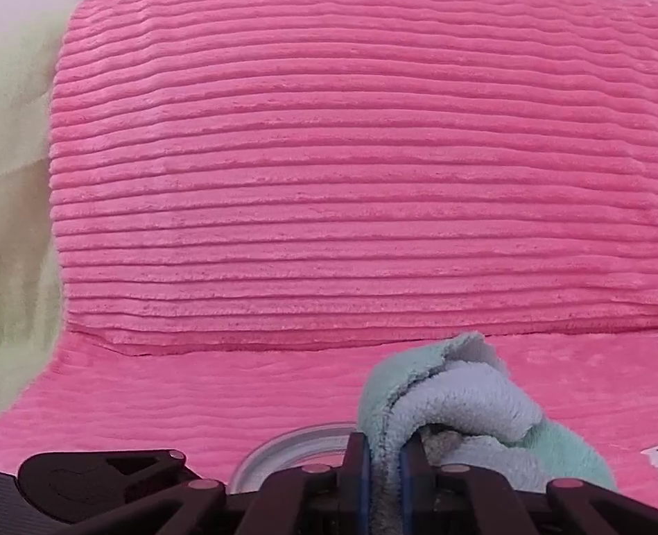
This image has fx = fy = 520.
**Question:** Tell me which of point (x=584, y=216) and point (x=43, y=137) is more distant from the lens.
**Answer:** point (x=43, y=137)

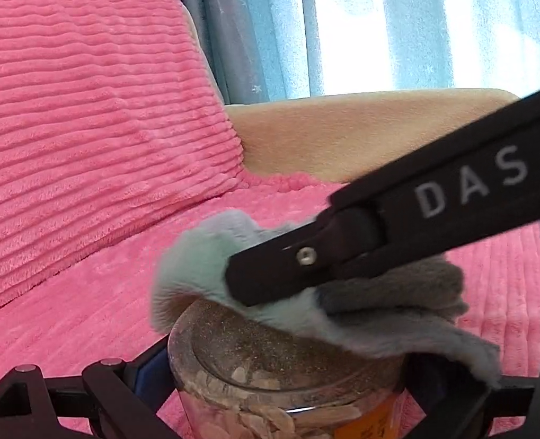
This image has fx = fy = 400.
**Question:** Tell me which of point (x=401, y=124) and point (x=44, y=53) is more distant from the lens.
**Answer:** point (x=401, y=124)

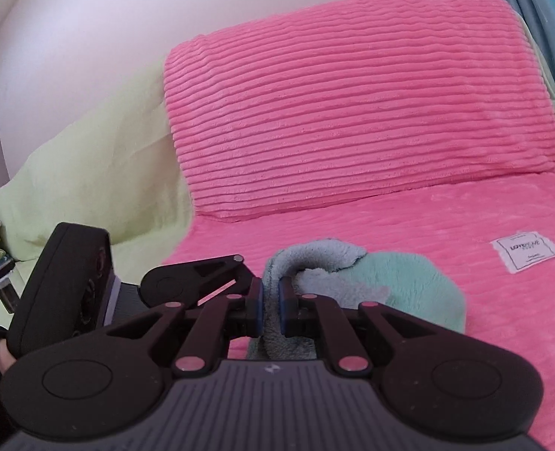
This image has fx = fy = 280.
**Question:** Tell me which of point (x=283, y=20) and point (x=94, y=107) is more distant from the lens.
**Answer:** point (x=94, y=107)

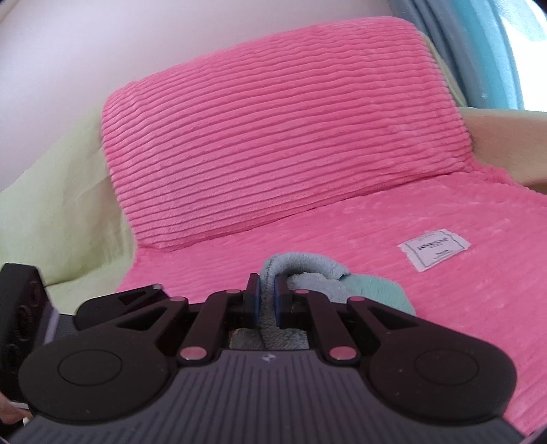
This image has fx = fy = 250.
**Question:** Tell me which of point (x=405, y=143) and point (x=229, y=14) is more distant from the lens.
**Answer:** point (x=229, y=14)

